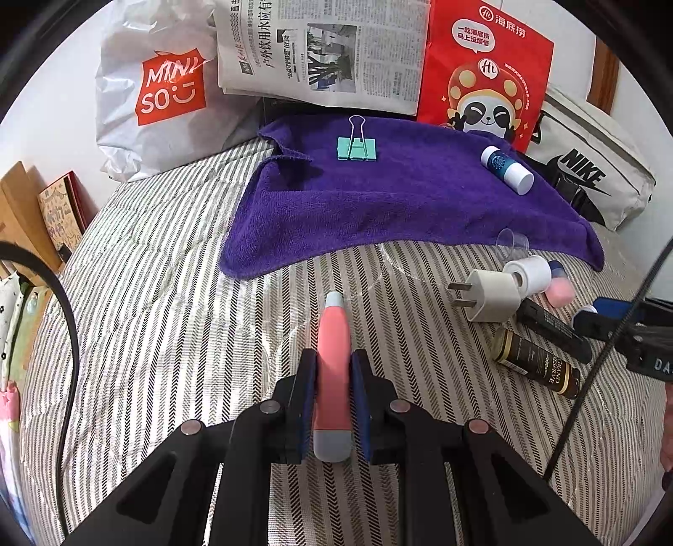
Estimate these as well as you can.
Verify: point (377, 186) has smaller depth from the camera than point (229, 143). -> Yes
camera to point (465, 132) distance pls
Give it in centimetres. Just the number. -> 29.5
Depth to point (228, 216), please. Give it in centimetres. Just the number. -> 19.8
Check whether the distance from the camera to point (190, 226) is below 7.9 cm. -> No
distance from camera to point (287, 437), in centimetres? Just the number. -> 6.9
what depth is point (339, 311) at
Give it in centimetres. Just the number. -> 13.4
Distance of point (339, 311) relative to point (465, 132), in centimetres? Just the number. -> 35.7
